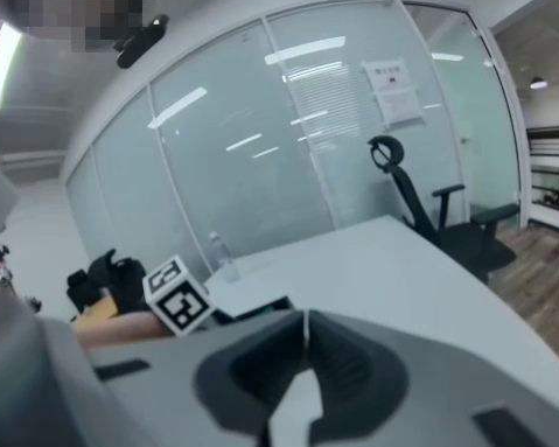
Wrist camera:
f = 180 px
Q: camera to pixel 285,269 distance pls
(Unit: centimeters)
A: 70 centimeters
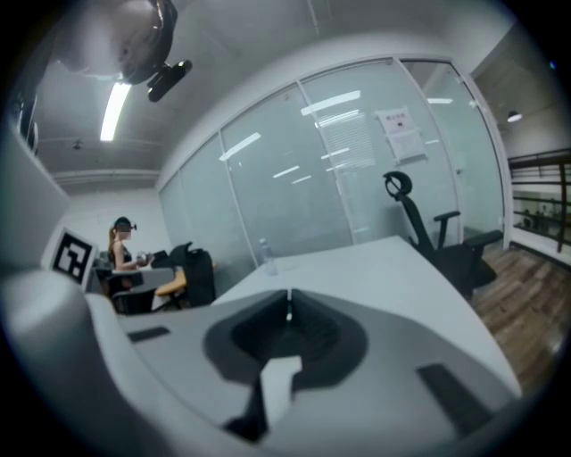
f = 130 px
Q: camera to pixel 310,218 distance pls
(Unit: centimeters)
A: 120 centimeters
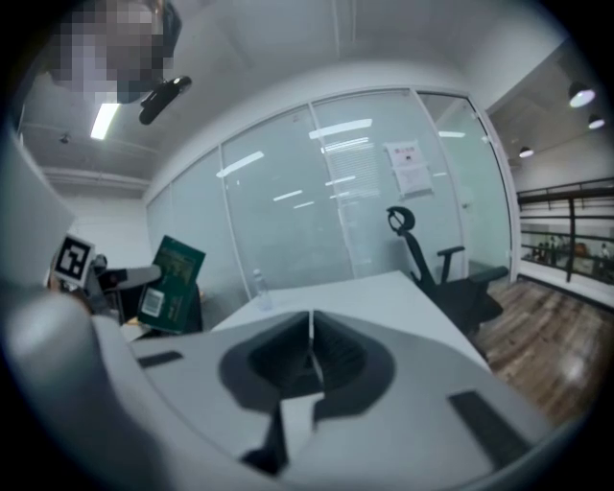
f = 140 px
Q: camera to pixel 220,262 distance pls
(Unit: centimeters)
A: 147 centimeters
